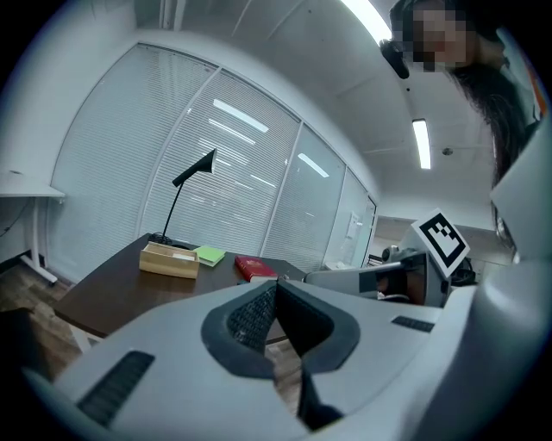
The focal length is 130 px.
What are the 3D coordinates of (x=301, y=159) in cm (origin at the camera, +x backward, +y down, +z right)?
(-144.6, -70.1, 30.2)

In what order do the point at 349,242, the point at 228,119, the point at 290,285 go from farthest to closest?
1. the point at 349,242
2. the point at 228,119
3. the point at 290,285

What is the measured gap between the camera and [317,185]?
163.9 centimetres

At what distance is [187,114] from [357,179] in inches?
108.58

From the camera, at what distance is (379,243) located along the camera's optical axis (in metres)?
3.261

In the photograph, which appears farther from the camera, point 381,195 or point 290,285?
point 381,195

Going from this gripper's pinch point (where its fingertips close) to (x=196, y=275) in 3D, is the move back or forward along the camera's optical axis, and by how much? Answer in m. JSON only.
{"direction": "forward", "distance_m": 0.345}

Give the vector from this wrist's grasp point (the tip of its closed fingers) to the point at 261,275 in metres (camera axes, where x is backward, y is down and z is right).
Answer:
(-0.510, 0.231, -0.079)

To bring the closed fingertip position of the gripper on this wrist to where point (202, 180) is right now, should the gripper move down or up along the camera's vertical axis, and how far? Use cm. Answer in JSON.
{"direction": "up", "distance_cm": 35.8}

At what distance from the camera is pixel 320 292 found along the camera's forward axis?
0.082 metres

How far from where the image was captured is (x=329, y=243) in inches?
75.76

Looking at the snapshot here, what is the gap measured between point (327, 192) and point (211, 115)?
1635 millimetres

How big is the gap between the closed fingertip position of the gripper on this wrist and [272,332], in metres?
0.341

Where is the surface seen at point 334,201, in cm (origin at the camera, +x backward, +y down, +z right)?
(-187.4, -25.7, 88.7)

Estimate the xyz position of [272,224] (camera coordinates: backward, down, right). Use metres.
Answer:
(-1.319, 0.057, -0.039)

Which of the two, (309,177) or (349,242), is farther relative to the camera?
(349,242)

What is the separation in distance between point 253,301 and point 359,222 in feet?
9.838

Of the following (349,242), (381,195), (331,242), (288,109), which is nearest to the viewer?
(288,109)

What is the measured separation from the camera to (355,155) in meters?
2.186

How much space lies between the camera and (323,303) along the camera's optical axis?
67mm

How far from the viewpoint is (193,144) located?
849 millimetres

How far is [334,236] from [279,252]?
3.463 feet

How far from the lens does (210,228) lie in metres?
1.005

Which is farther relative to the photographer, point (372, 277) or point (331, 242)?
point (331, 242)

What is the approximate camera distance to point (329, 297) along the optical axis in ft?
0.242

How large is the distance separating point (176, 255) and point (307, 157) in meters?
1.602

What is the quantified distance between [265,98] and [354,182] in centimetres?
204.9
